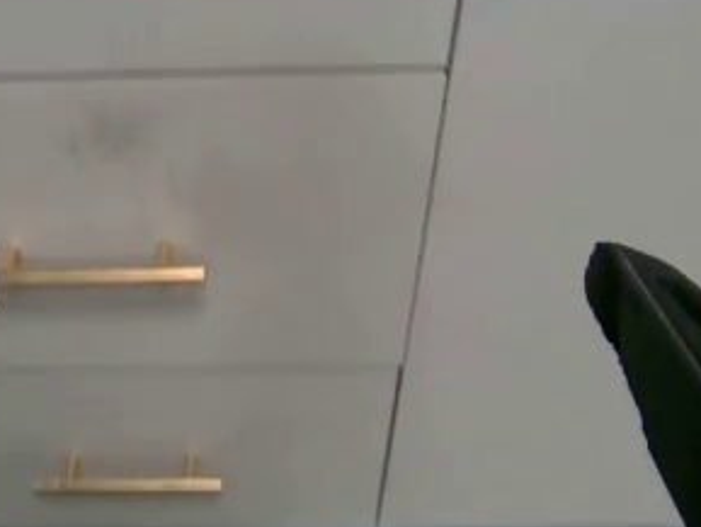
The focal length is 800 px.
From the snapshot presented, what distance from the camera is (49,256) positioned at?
18.27 inches

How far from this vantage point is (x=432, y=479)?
695 mm

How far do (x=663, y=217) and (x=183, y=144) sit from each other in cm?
28.5

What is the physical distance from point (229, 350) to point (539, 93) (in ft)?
0.85

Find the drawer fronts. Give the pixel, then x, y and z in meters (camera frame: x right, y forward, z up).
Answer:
(100, 278), at (-0.151, 0.462, -0.009)

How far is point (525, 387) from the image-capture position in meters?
0.61

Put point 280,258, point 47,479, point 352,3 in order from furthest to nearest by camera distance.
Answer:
point 47,479, point 280,258, point 352,3

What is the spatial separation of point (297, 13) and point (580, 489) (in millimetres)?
528

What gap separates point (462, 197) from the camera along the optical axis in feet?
1.54

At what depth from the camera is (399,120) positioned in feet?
1.39

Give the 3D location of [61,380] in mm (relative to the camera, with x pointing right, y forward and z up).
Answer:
(-210, 551, -85)

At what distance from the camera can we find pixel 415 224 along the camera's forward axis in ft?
1.57

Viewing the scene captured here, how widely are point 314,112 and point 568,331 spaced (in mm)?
255

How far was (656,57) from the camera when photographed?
41.7cm

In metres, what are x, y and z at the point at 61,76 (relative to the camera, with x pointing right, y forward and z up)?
(-0.145, 0.383, 0.094)

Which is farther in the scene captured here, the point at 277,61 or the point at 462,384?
the point at 462,384

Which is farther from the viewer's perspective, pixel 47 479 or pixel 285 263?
pixel 47 479

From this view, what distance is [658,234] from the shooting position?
50.7cm
